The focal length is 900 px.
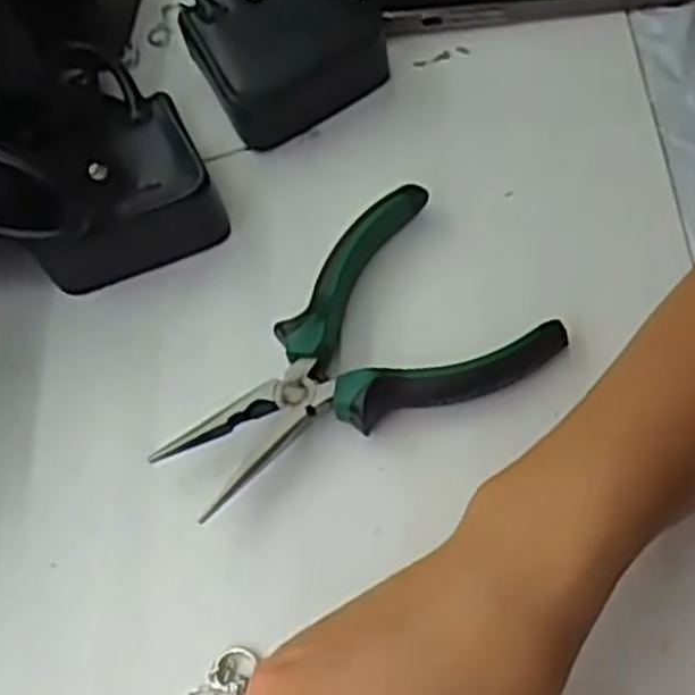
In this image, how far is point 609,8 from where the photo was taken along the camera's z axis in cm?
43.4

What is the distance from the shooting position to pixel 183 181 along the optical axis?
37.9 cm

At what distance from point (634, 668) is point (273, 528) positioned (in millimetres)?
141

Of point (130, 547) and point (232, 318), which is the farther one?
point (232, 318)

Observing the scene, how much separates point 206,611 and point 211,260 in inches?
6.07

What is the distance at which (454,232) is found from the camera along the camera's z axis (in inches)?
15.55

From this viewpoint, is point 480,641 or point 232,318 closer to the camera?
point 480,641

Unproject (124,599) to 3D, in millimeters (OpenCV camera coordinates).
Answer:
(-82, 93, 335)

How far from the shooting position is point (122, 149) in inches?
15.70

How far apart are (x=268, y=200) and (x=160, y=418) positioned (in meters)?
0.11

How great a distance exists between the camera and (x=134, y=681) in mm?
318

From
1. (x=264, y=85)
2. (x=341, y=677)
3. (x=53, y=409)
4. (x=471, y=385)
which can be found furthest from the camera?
(x=264, y=85)

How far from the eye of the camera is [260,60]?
1.357 feet

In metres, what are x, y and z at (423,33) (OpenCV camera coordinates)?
(0.037, -0.145, 0.443)

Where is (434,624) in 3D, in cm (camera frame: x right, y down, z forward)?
(2.3, 7.3, 22.9)

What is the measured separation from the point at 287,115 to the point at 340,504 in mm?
183

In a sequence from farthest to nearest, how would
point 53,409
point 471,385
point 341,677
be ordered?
point 53,409
point 471,385
point 341,677

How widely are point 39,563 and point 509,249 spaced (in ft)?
0.74

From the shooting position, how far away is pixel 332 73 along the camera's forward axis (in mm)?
423

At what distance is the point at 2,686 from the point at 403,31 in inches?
12.93

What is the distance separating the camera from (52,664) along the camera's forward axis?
12.83 inches

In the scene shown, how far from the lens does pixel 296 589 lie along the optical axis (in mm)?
325
